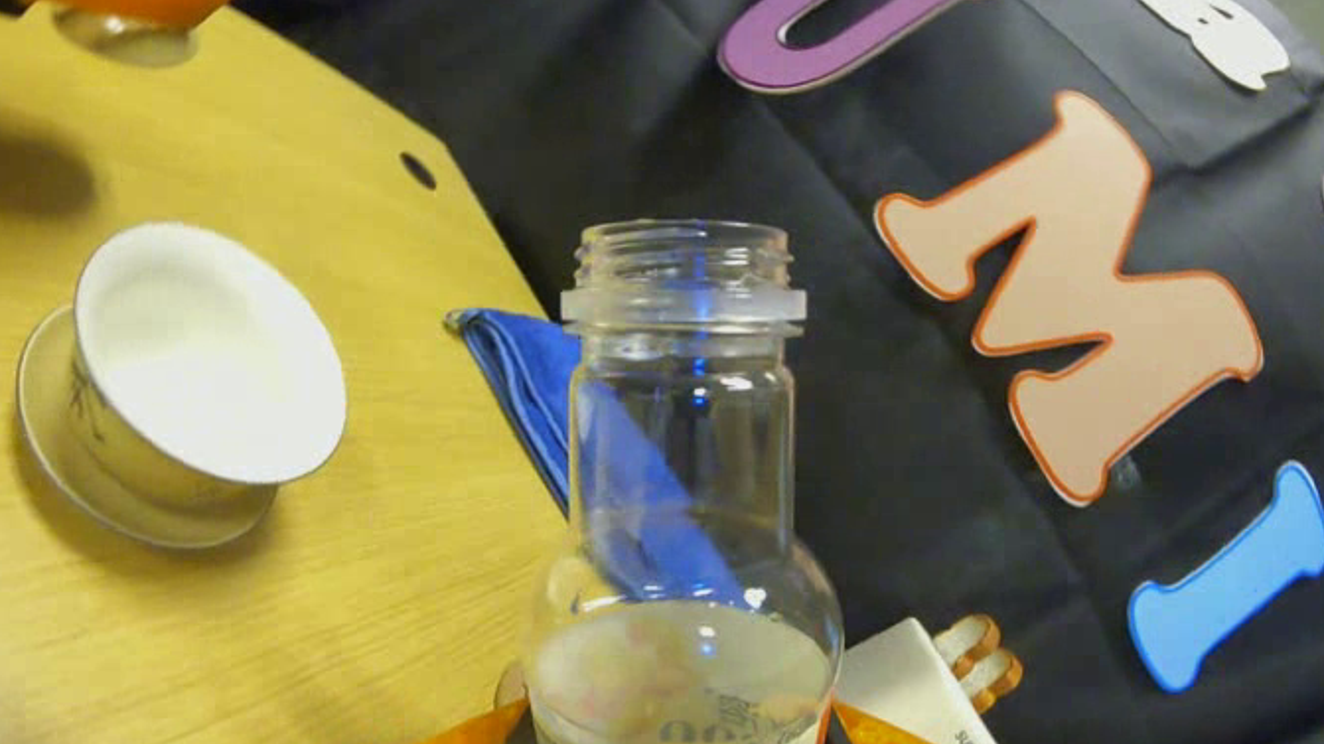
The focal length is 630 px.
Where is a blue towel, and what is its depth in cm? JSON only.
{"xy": [658, 559], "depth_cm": 9.6}
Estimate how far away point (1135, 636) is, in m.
0.501
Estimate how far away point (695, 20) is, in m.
0.606
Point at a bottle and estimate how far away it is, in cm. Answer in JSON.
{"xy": [683, 638], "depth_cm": 9.4}
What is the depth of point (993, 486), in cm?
54.7
